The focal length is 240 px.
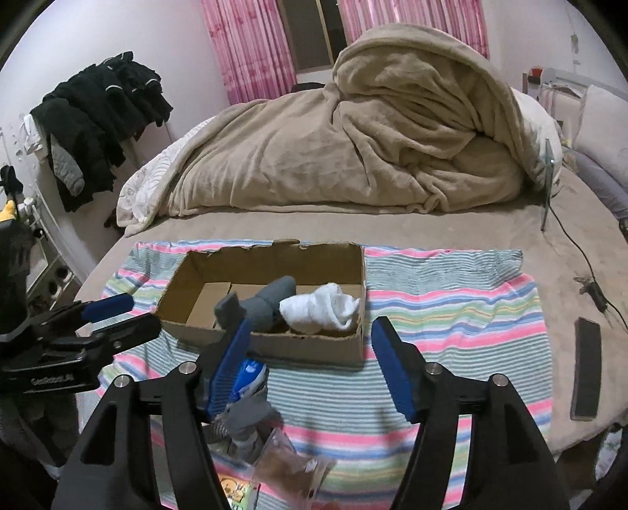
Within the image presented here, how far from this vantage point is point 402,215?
46.4cm

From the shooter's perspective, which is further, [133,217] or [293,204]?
[133,217]

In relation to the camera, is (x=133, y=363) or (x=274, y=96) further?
(x=274, y=96)

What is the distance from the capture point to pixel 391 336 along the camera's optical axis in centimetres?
9.6

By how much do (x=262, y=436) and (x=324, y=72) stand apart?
3000 mm

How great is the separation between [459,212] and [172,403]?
54.5 cm

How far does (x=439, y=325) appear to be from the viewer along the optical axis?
0.788ft

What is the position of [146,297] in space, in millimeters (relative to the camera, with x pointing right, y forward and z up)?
(-316, 387, -78)

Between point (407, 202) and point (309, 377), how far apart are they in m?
0.383

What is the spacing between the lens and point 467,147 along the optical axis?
1.270ft

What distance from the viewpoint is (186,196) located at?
0.592 m

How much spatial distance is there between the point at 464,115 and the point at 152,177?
2.957 feet

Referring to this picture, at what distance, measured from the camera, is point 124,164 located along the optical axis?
132.1 centimetres

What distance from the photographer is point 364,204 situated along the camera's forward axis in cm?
49.3

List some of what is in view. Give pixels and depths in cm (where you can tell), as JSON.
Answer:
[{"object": "open cardboard box", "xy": [306, 345], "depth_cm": 21.2}, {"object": "dark phone", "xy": [587, 369]}, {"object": "striped cloth", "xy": [451, 310], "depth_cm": 25.3}, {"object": "blue tissue pack", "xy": [247, 379], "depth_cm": 21.7}, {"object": "rolled white sock", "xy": [326, 306], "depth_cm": 21.6}, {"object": "grey sock", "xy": [267, 302], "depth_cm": 25.5}]

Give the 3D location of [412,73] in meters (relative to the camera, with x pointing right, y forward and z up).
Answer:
(0.180, 0.307, 0.325)

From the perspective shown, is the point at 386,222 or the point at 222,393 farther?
the point at 386,222

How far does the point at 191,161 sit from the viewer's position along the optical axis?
61.9 cm
